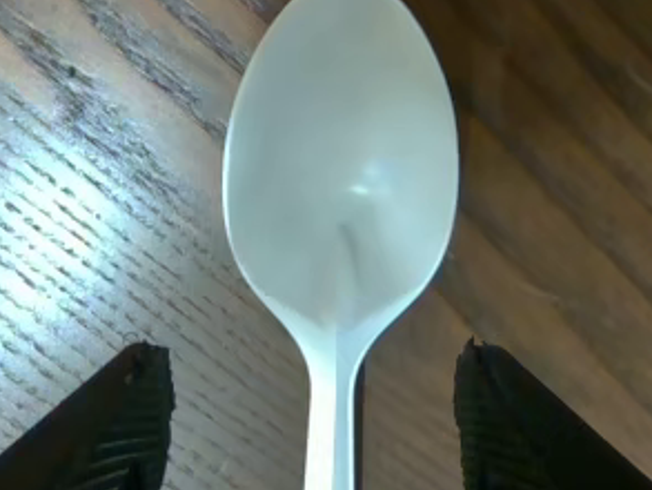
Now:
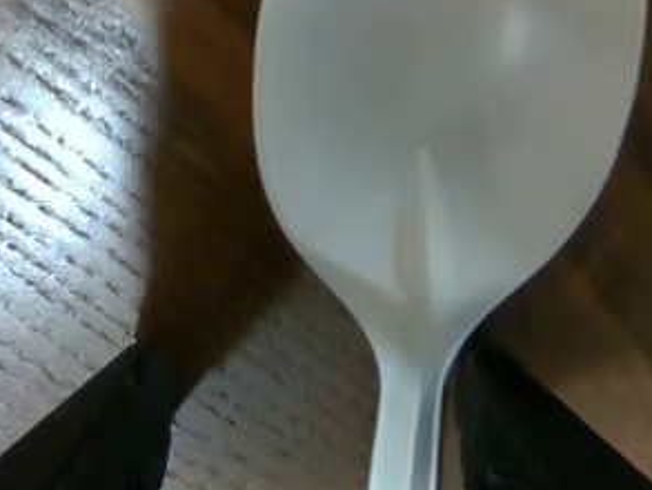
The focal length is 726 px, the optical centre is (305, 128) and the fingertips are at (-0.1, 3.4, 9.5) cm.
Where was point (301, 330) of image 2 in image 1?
[258, 347]
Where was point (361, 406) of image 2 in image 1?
[300, 403]
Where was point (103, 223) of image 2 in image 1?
[124, 272]
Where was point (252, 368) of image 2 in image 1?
[224, 375]
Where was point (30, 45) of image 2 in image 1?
[81, 154]
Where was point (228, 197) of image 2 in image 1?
[211, 256]
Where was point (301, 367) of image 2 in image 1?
[258, 374]
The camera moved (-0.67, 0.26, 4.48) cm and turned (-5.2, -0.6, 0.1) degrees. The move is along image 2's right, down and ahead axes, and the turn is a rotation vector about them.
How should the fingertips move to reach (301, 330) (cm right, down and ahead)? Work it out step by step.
Same point in image 1: (258, 347)
Lens distortion: small
Corrected for the turn = (258, 347) rotated by (5.2, 0.6, -0.1) degrees = (267, 277)
Parallax in y = 277 - 330 = -53 px
Pixels from centre = 277 - 128 = 149 px
Depth = (focal length * move down - pixels from centre * move ahead) / parallax = (726 * 0.26 - 149 * 4.48) / (-53) = (188.76 - 667.52) / (-53) = -478.76 / (-53) = 9.0 cm
Right of the camera = (x - centre x) * depth / focal length = (301 - 305) * 9.0 / 726 = 0.0 cm
Down from the camera = (y - centre y) * depth / focal length = (330 - 128) * 9.0 / 726 = 2.5 cm
From the fingertips = (right, down, depth) - fingertips = (0.0, 2.5, 9.0) - (-0.1, 3.4, 9.5) = (0.1, -0.9, -0.5) cm
Between the fingers? yes
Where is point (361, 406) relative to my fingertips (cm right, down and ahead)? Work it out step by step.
Same point in image 1: (300, 403)
Lens distortion: small
Corrected for the turn = (300, 403) rotated by (5.2, 0.6, -0.1) degrees = (308, 330)
Parallax in y = 330 - 406 = -76 px
Pixels from centre = 330 - 128 = 202 px
Depth = (focal length * move down - pixels from centre * move ahead) / parallax = (726 * 0.26 - 202 * 4.48) / (-76) = (188.76 - 904.96) / (-76) = -716.2 / (-76) = 9.4 cm
Right of the camera = (x - centre x) * depth / focal length = (361 - 305) * 9.4 / 726 = 0.7 cm
Down from the camera = (y - centre y) * depth / focal length = (406 - 128) * 9.4 / 726 = 3.6 cm
From the fingertips = (right, down, depth) - fingertips = (0.7, 3.6, 9.4) - (-0.1, 3.4, 9.5) = (0.8, 0.2, -0.1) cm
Between the fingers? yes
